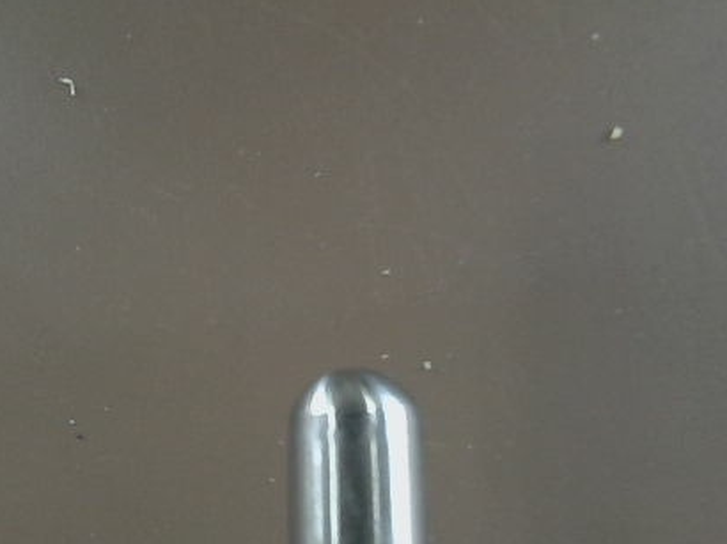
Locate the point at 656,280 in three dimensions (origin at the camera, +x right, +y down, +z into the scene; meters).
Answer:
(0.088, 0.003, 0.254)

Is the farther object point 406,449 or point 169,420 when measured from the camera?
point 169,420

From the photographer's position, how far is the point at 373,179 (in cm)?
26.3

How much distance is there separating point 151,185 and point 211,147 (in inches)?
0.90

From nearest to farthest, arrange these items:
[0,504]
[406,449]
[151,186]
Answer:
[406,449], [0,504], [151,186]

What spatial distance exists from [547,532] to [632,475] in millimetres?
29

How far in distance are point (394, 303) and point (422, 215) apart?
3.0 centimetres

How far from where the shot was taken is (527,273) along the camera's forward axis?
255 mm

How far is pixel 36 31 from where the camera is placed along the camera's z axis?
278mm

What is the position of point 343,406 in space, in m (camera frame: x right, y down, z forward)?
(-0.004, 0.025, 0.155)

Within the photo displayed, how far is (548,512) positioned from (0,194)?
195 millimetres

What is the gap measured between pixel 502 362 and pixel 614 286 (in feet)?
0.136

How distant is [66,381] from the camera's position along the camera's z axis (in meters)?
0.242

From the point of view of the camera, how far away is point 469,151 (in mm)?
266

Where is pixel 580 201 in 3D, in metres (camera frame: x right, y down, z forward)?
(0.067, -0.022, 0.262)

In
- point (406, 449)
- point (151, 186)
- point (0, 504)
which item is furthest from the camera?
point (151, 186)

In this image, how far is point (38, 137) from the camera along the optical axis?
266 millimetres

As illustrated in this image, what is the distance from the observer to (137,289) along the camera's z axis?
0.825ft

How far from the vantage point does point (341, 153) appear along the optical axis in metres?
0.266

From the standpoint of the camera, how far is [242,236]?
10.12 inches

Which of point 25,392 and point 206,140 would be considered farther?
point 206,140
